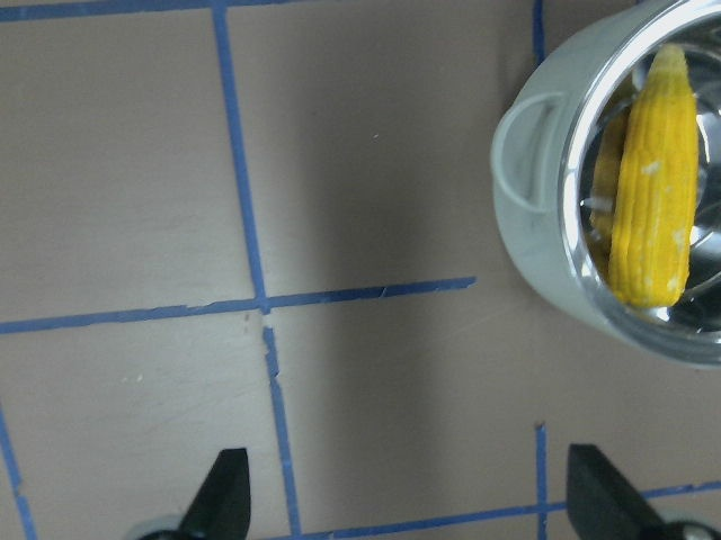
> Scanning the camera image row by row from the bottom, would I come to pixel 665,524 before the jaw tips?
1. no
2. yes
2
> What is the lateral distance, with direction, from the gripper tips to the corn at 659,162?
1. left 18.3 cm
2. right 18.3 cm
2
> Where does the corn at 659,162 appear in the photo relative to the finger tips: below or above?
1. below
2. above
2
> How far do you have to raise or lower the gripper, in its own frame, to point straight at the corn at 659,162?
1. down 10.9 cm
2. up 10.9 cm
2
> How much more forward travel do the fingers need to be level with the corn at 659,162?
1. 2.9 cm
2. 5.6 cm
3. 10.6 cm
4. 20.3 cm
4
